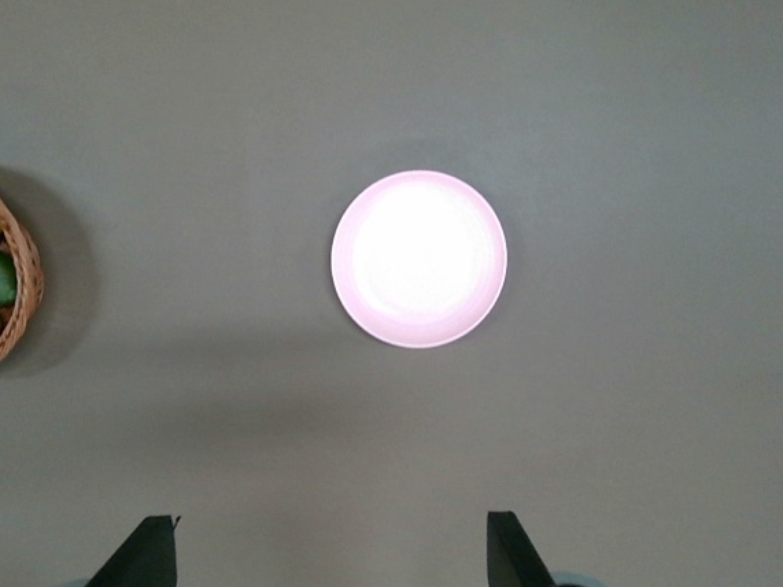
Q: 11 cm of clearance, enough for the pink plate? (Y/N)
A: N
